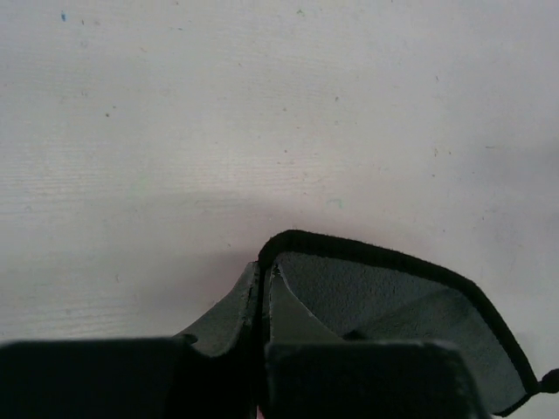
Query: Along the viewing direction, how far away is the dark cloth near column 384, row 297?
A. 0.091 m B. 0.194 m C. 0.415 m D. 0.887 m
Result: B.
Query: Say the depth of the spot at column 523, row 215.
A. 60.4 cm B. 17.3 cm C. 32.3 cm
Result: C.
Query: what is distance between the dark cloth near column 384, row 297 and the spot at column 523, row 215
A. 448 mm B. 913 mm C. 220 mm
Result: C.
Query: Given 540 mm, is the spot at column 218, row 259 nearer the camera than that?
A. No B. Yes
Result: B.
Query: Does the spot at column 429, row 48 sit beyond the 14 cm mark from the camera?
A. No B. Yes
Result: B.
